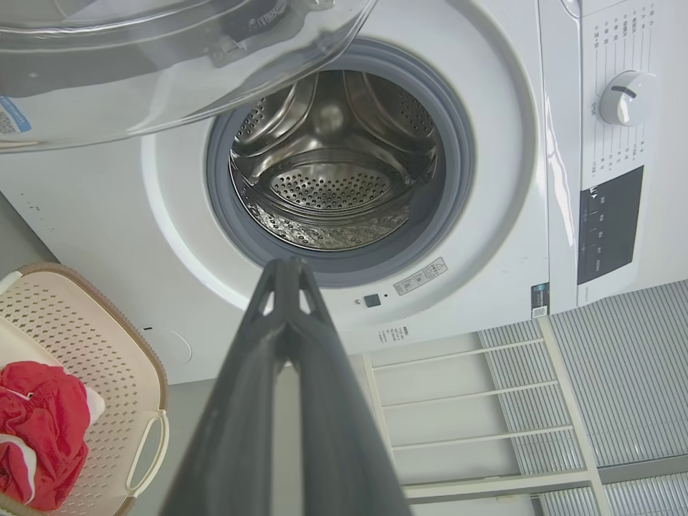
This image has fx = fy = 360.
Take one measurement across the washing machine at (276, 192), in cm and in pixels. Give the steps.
True span ~ 70.8 cm
Edge pixels: (38, 235), (544, 145)
Apparent span = sqrt((544 - 38)**2 + (235 - 145)**2) = 514 px
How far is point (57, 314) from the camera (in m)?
0.495
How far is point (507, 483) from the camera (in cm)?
157.0
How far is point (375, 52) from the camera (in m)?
0.384
